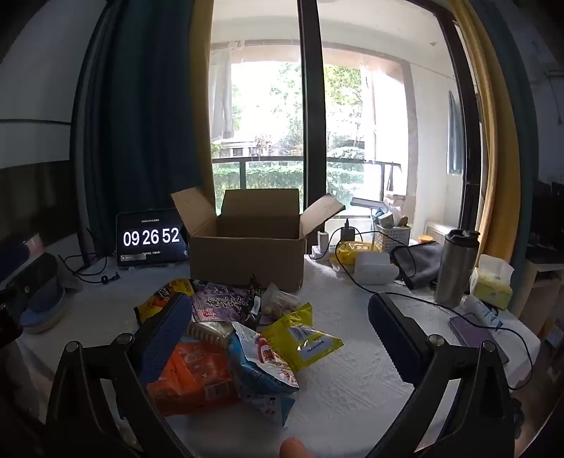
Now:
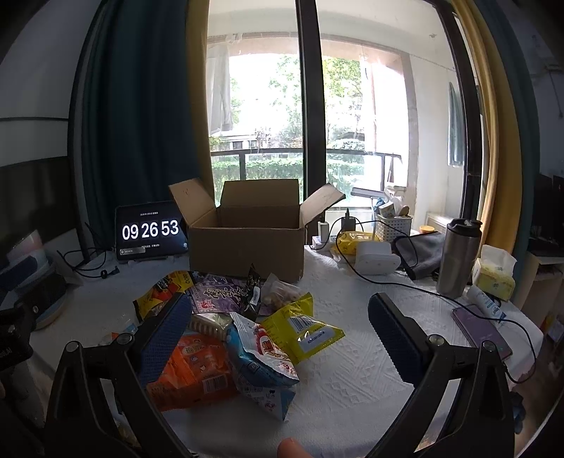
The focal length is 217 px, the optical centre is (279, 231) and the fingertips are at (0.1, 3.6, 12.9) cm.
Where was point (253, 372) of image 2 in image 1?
[255, 379]
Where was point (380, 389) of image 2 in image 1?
[377, 396]
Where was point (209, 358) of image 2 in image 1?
[211, 365]
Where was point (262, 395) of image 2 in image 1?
[262, 402]
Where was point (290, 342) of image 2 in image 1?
[290, 351]
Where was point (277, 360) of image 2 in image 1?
[278, 368]
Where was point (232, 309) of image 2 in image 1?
[233, 318]
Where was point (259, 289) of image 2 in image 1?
[259, 298]
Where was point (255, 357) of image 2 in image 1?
[256, 365]
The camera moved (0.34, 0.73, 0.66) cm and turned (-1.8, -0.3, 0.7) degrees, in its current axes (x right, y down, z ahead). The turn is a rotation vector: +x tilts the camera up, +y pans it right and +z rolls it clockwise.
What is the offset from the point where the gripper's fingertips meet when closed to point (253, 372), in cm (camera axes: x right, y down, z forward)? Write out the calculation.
Match in image 1: (255, 379)
Lens distortion: too large to triangulate
Estimated depth: about 17.4 cm
Right of the camera: about -2.5 cm
Down from the camera: about 13.5 cm
From the fingertips = (right, down, depth) - fingertips = (-2.5, 13.5, 17.4) - (0.1, 3.6, 12.9) = (-2.6, 9.9, 4.5) cm
Between the fingers? no
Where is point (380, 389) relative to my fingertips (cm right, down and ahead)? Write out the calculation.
Match in image 1: (377, 396)
Lens distortion: too large to triangulate
Estimated depth: about 20.8 cm
Right of the camera: about 13.6 cm
Down from the camera: about 21.3 cm
From the fingertips = (right, down, depth) - fingertips = (13.6, 21.3, 20.8) - (0.1, 3.6, 12.9) = (13.5, 17.7, 7.9) cm
Between the fingers? no
